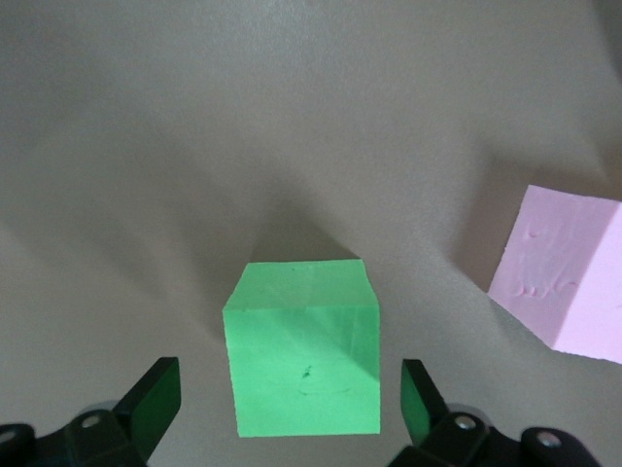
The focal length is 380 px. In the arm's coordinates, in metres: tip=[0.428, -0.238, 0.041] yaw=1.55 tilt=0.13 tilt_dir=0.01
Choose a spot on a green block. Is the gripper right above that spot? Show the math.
Green block: pixel (303, 320)
Where the gripper would land: (290, 380)
Offset right in the picture ≈ 0.006 m
Offset up in the picture ≈ 0.034 m
Picture right, in the arm's axes = (cos(yaw), sin(yaw)) = (cos(1.55), sin(1.55)) = (0.021, 1.000)
Picture up, in the arm's axes = (-sin(yaw), cos(yaw)) = (-1.000, 0.021)
Move = offset right × picture right + offset up × picture up = 0.006 × (0.021, 1.000) + 0.034 × (-1.000, 0.021) = (-0.034, 0.007) m
Target = tip + move = (0.428, -0.238) + (-0.034, 0.007) = (0.394, -0.231) m
Length of the move = √((-0.034)² + 0.007²) = 0.035 m
Lined up (within 0.02 m)? 0.035 ≥ 0.02, so no
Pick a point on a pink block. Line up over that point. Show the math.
Pink block: pixel (558, 276)
Where the gripper would land: (290, 380)
Offset right in the picture ≈ 0.115 m
Offset up in the picture ≈ 0.043 m
Picture right, in the arm's axes = (cos(yaw), sin(yaw)) = (cos(1.55), sin(1.55)) = (0.021, 1.000)
Picture up, in the arm's axes = (-sin(yaw), cos(yaw)) = (-1.000, 0.021)
Move = offset right × picture right + offset up × picture up = 0.115 × (0.021, 1.000) + 0.043 × (-1.000, 0.021) = (-0.041, 0.116) m
Target = tip + move = (0.428, -0.238) + (-0.041, 0.116) = (0.387, -0.122) m
Length of the move = √((-0.041)² + 0.116²) = 0.123 m
Lined up before moving (within 0.02 m)? 0.123 ≥ 0.02, so no
